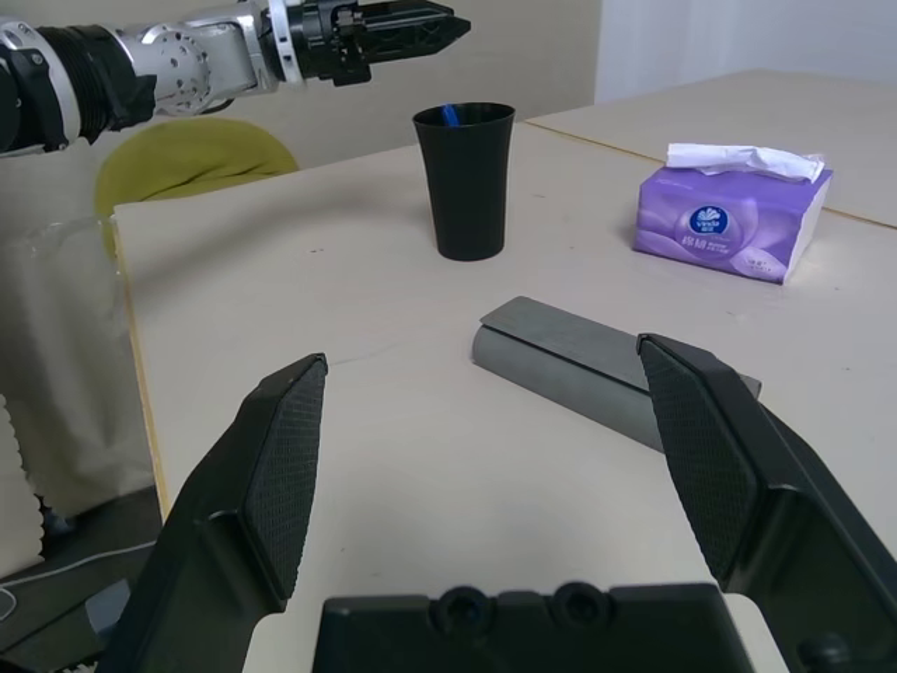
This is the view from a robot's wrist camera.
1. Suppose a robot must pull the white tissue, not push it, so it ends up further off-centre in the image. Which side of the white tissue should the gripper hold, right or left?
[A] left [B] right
[B]
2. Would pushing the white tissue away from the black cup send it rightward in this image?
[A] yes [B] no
[A]
